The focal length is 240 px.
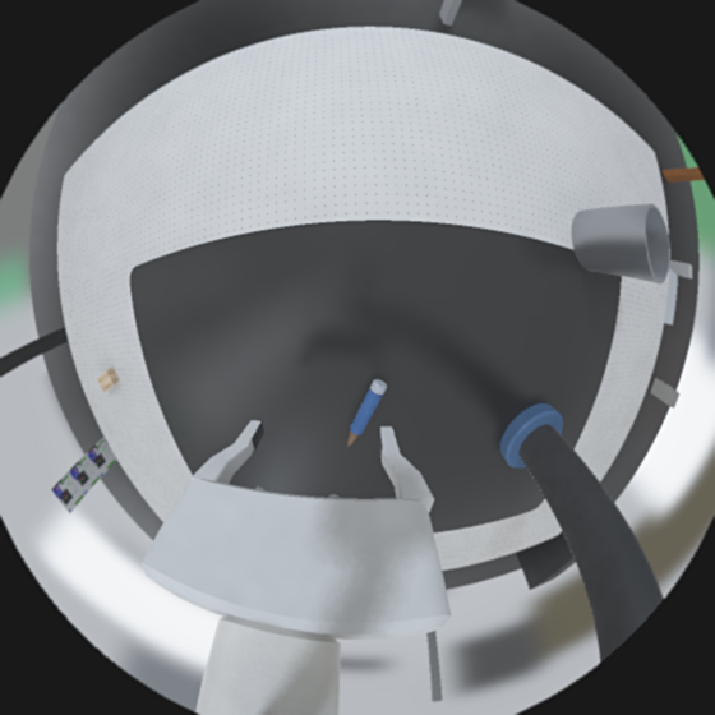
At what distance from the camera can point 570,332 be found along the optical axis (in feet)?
0.647

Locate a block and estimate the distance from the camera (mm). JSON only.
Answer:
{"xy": [107, 379], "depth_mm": 224}

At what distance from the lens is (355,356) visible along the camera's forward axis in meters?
0.215

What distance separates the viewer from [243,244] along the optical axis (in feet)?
0.593

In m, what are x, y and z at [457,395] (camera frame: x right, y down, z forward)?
(0.100, 0.038, 0.226)

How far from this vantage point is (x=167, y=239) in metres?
0.176

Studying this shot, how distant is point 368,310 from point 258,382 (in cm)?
12.8

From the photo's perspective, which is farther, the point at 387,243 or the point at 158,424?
the point at 158,424

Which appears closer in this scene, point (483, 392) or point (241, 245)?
point (241, 245)

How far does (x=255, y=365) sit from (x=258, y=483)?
18.1 centimetres

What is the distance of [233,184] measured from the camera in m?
0.160

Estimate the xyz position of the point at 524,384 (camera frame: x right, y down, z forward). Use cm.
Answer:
(18.2, 3.0, 22.1)

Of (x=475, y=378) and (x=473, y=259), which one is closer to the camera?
(x=473, y=259)

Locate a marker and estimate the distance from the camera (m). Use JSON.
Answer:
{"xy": [367, 410], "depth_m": 0.219}

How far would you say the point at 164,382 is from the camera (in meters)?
0.235

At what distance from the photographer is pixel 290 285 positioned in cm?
19.4

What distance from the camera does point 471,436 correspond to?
0.803ft

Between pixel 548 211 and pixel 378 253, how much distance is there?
184 mm

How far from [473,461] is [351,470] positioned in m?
0.151
